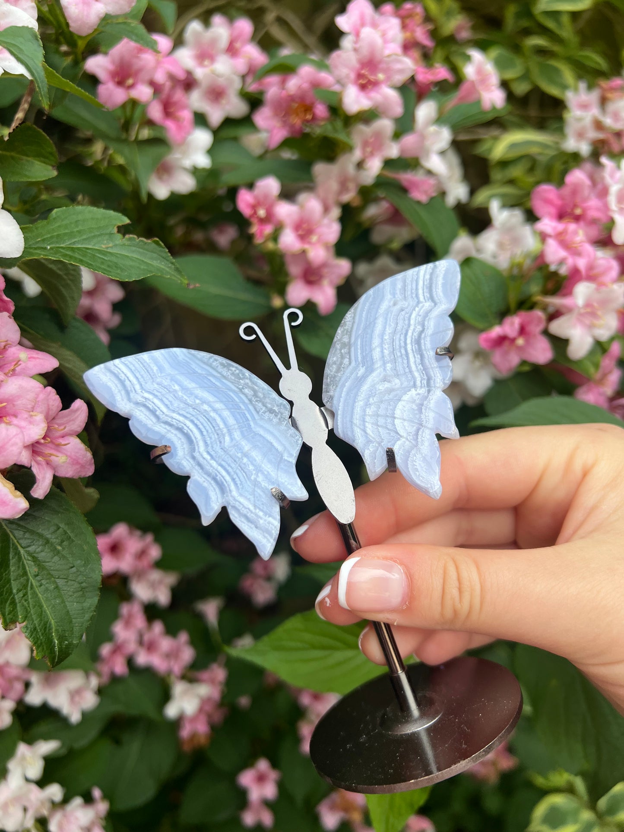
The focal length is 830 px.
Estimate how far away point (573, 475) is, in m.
0.228
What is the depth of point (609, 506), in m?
0.211
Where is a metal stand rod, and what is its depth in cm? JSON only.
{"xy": [386, 640], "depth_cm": 19.6}
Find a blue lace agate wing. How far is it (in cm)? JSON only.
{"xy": [396, 374], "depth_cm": 18.3}
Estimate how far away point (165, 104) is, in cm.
25.3
